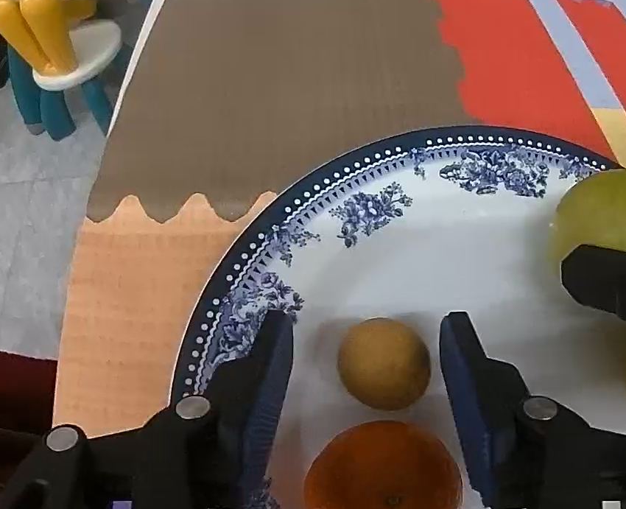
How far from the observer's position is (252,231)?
5.78 inches

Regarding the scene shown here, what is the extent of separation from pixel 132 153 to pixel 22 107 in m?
1.238

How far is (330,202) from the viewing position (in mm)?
154

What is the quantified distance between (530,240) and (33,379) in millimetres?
342

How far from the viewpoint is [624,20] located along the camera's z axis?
0.770 feet

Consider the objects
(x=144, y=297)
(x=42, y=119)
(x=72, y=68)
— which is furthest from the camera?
(x=42, y=119)

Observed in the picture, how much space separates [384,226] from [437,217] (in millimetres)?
20

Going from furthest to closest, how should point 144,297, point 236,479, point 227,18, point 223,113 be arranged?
point 227,18 > point 223,113 > point 144,297 > point 236,479

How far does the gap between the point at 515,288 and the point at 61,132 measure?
1.318 metres

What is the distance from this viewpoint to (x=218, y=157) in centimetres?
18.0

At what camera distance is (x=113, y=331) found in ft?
0.478

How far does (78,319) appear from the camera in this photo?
0.147 metres

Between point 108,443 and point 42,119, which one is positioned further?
point 42,119

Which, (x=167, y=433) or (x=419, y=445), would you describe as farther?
(x=419, y=445)

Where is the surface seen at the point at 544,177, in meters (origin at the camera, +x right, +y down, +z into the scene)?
(0.091, -0.029, 0.160)

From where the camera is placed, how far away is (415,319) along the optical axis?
0.143 meters

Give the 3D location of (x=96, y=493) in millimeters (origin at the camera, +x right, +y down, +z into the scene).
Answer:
(-42, 45, 70)

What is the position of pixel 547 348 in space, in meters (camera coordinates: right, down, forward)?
(0.078, 0.033, 0.136)

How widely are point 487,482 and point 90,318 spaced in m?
0.135

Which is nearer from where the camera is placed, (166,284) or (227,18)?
(166,284)

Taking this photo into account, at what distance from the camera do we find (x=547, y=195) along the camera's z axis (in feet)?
0.519

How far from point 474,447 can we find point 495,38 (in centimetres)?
22.1

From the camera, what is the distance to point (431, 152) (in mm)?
163
